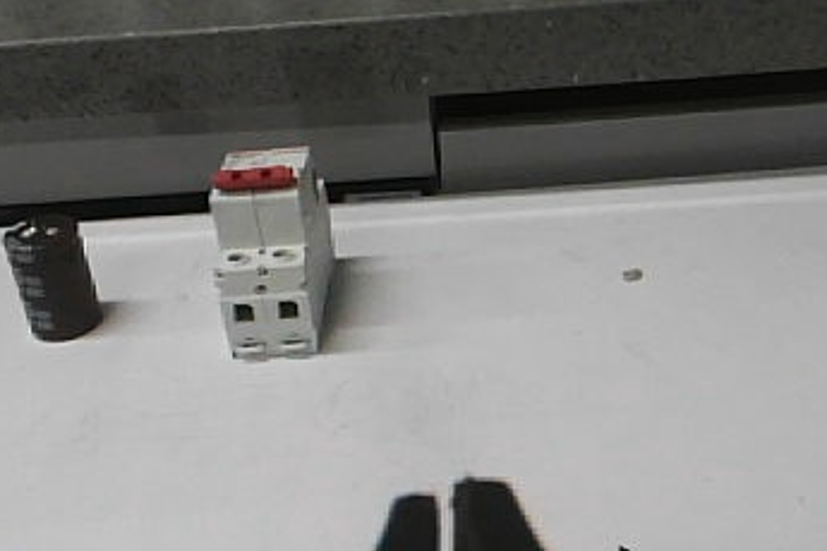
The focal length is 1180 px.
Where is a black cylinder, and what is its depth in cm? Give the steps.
Location: (46, 250)
Endpoints: (35, 216), (70, 338)
Apparent size = √((70 − 35)² + (338 − 216)²) = 127 px
True size ≈ 5.3 cm
Depth = focal length × true size ÷ apparent size = 1180 × 5.3 ÷ 127 = 49.2 cm
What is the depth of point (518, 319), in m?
0.483
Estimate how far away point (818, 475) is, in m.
0.382
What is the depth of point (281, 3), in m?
0.564
